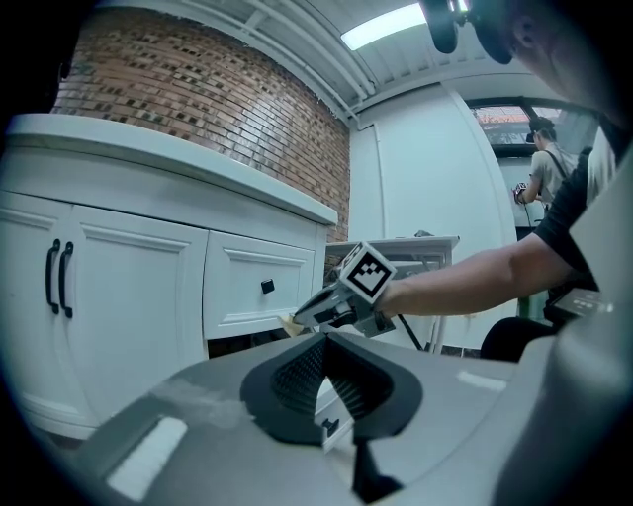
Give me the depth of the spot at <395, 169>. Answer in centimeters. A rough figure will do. 109 centimeters.
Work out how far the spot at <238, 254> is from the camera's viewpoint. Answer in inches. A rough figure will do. 12 inches.
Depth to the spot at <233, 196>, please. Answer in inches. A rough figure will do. 11 inches.
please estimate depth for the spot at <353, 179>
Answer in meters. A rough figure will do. 1.34 meters.
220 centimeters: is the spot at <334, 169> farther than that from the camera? Nope.
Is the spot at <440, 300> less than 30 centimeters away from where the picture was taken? Yep.
